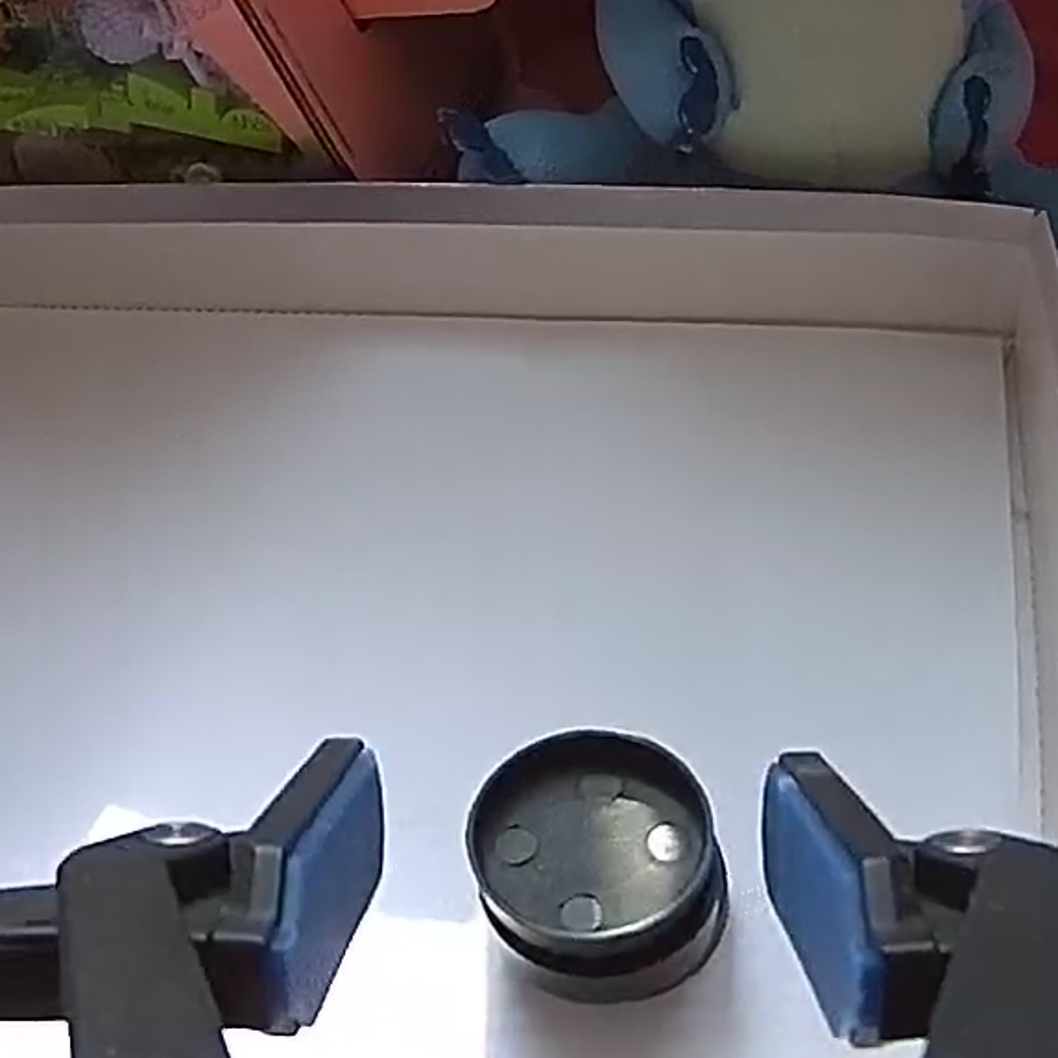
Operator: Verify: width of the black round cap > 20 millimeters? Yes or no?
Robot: Yes
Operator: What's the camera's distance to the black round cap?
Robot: About 182 millimeters
